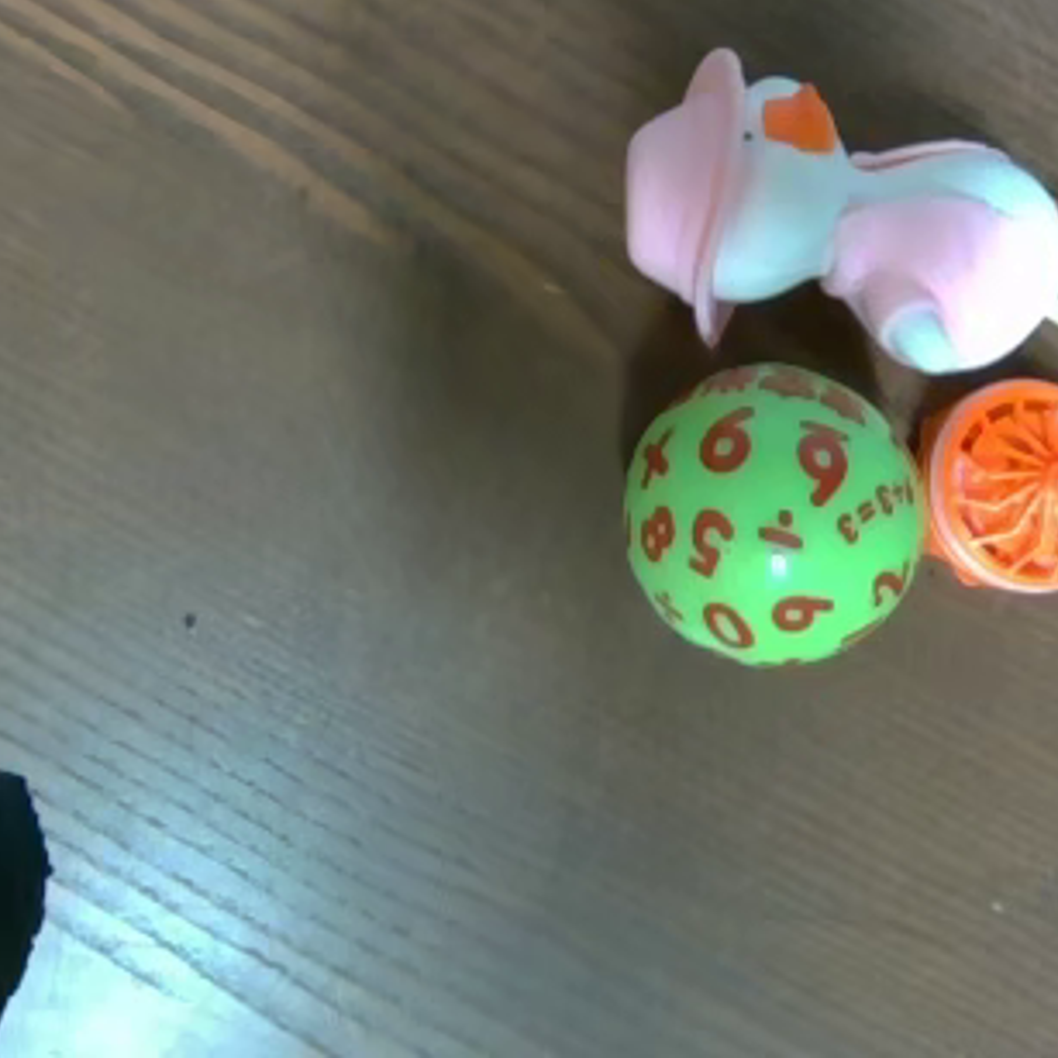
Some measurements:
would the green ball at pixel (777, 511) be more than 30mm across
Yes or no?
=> yes
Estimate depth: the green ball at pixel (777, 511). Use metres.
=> around 0.220m
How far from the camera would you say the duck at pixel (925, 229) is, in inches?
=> around 9.8in
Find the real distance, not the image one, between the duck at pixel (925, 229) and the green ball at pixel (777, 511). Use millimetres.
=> around 79mm
